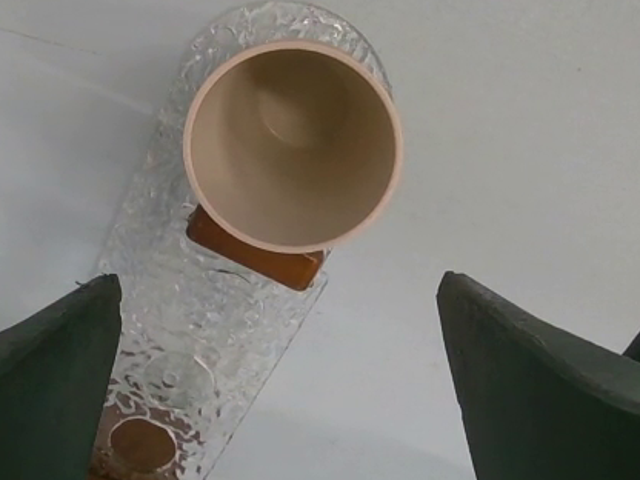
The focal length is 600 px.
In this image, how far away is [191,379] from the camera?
0.985 feet

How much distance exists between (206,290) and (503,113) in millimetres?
186

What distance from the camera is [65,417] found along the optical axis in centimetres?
10.9

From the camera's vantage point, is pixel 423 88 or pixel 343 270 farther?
pixel 343 270

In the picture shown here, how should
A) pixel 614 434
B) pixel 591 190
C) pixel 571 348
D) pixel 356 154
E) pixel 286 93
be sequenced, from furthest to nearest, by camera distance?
1. pixel 591 190
2. pixel 286 93
3. pixel 356 154
4. pixel 571 348
5. pixel 614 434

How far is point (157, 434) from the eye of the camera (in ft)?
1.018

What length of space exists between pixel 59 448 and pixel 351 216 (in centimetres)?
14.4

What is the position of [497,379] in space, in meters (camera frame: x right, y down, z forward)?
(0.031, 0.025, 0.110)

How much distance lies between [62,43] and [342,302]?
21.2cm

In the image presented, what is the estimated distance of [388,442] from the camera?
400 mm

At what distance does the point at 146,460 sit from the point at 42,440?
237 mm

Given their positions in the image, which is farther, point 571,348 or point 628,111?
point 628,111

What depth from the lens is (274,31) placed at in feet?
0.981

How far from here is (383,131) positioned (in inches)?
8.80

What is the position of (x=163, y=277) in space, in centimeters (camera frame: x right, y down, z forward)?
(-9.2, 2.2, 35.1)

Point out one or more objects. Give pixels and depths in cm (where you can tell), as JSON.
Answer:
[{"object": "beige cup", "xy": [294, 145], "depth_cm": 31.7}, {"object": "clear bumpy tray", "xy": [191, 306]}]

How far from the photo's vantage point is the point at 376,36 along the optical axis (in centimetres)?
30.0

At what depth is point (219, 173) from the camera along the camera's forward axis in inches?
9.45
